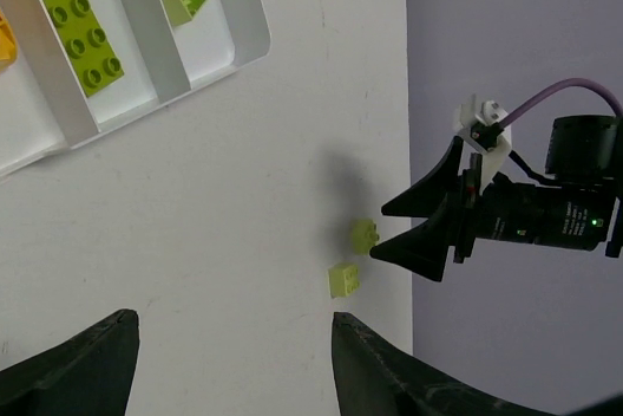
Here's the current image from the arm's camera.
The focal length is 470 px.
[request] What distance along the pointing axis separates the jaws from the tray @ <236, 52> (inches)?
[reply] 11.4 inches.
[request] Gripper pointing at the tray @ <236, 52> with under 1 inch of offset from its axis? Answer yes or no.
[reply] No.
